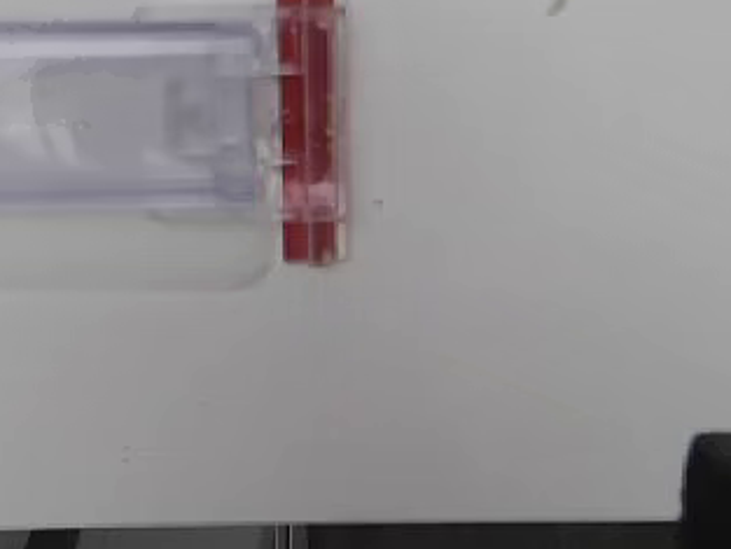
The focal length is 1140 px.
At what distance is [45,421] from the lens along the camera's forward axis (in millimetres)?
223

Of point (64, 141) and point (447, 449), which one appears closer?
point (64, 141)

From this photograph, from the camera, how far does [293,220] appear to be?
212mm

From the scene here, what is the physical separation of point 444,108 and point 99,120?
0.063 metres

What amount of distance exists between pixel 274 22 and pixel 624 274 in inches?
3.22

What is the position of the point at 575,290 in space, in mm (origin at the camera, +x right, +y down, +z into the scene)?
(40, 3, 221)

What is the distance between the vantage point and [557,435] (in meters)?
0.231

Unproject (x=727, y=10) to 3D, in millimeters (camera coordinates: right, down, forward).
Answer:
(64, -47, 204)

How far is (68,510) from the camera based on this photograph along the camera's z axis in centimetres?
23.0

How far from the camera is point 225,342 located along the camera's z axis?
22.0 centimetres

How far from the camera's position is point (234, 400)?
0.735 feet

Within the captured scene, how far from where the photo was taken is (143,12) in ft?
0.645

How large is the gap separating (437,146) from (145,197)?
0.179 ft

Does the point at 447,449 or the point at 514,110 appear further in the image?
the point at 447,449

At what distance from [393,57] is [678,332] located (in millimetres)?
78

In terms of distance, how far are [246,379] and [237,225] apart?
32 millimetres

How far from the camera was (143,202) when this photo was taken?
0.208 metres

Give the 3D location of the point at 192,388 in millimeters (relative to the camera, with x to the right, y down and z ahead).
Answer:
(-34, 22, 223)

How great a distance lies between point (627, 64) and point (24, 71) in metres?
0.108

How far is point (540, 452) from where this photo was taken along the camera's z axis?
0.232 meters
